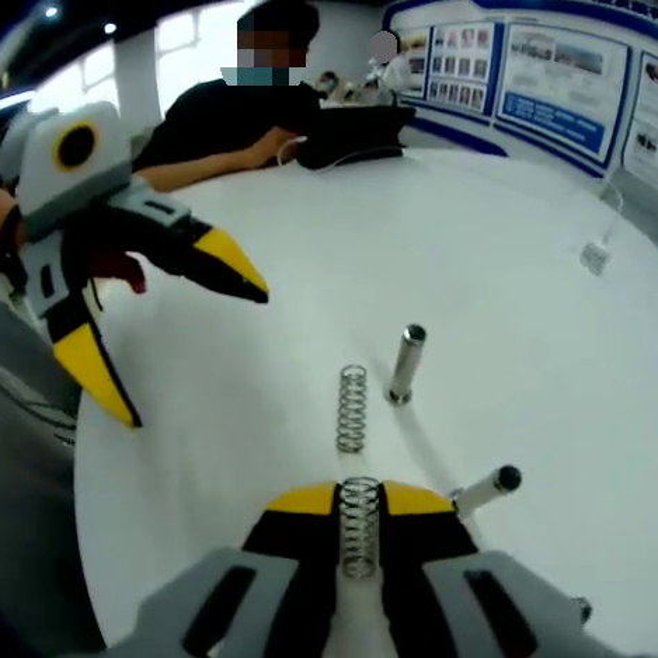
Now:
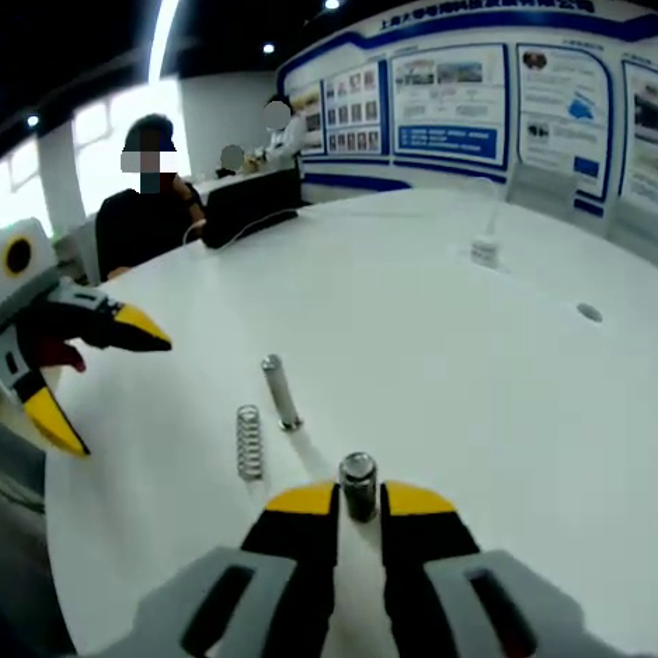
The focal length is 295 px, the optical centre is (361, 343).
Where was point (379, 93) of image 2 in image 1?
[491, 54]
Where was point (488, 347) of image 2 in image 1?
[588, 363]
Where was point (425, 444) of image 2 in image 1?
[524, 451]
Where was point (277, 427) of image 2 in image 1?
[382, 396]
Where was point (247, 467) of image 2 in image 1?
[347, 438]
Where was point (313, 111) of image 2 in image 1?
[418, 55]
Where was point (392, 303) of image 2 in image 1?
[506, 284]
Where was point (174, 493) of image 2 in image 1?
[248, 450]
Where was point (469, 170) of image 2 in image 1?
[568, 156]
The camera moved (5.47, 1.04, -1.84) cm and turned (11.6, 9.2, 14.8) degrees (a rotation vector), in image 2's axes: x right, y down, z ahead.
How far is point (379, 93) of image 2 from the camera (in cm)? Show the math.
Same point in image 1: (491, 54)
Lens distortion: too large to triangulate
Estimated depth ≈ 212.1 cm
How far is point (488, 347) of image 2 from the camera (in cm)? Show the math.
Same point in image 1: (588, 363)
Lens distortion: too large to triangulate
Estimated depth ≈ 24.8 cm
